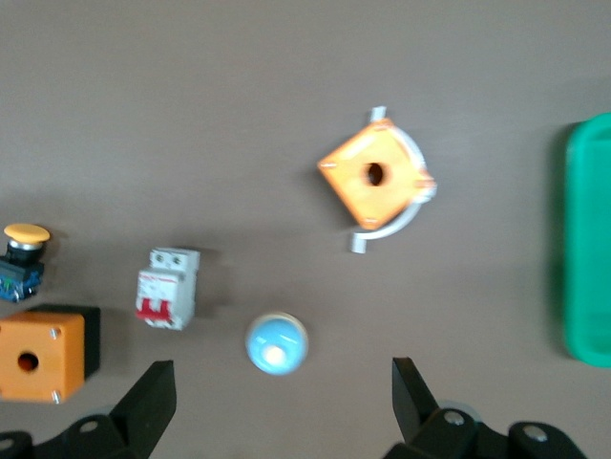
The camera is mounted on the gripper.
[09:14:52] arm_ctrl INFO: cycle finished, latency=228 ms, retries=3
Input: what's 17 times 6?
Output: it's 102
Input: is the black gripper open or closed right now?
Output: open, fingers apart
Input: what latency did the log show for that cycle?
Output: the log shows a latency of 228 ms.
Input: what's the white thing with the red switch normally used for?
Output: it's a circuit breaker, used to cut the power if there's an overload or a short circuit.
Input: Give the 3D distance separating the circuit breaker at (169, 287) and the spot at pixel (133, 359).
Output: 137 mm
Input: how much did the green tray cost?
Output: can't tell from the photo
